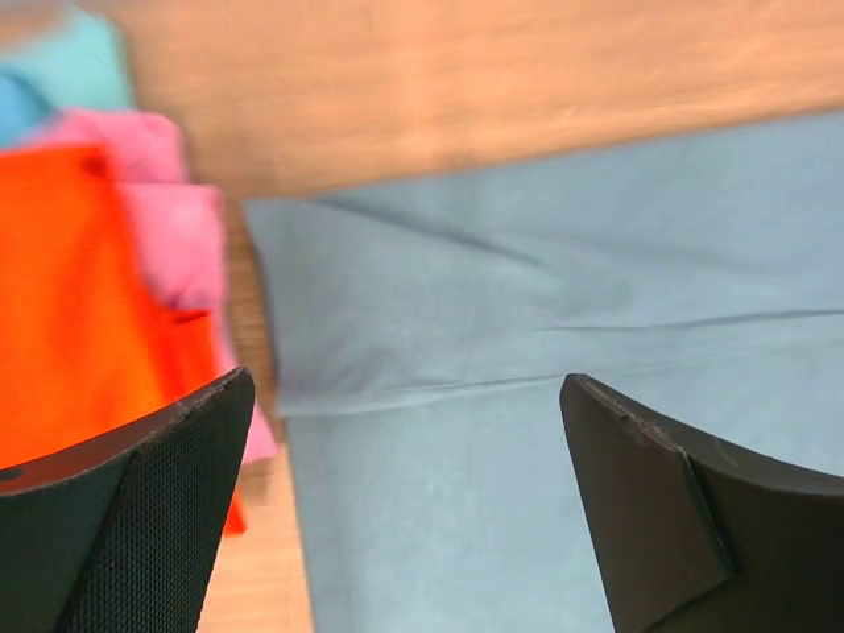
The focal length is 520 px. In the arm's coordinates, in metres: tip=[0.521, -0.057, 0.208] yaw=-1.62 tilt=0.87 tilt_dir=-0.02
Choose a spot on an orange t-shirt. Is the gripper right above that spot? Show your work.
Orange t-shirt: pixel (98, 356)
Going straight down, the gripper lands at: (424, 346)
Error right in the image ≈ -0.151 m
Error up in the image ≈ 0.001 m
Image right, in the arm's axes = (cos(yaw), sin(yaw)) = (cos(-1.62), sin(-1.62)) = (-0.049, -0.999)
Image up, in the arm's axes = (-sin(yaw), cos(yaw)) = (0.999, -0.049)
Move = error right × image right + error up × image up = -0.151 × (-0.049, -0.999) + 0.001 × (0.999, -0.049) = (0.008, 0.151) m
Target = tip + move = (0.521, -0.057) + (0.008, 0.151) = (0.529, 0.094) m
Length of the move = √(0.008² + 0.151²) = 0.151 m
Lined up (within 0.02 m)? 0.151 ≥ 0.02, so no
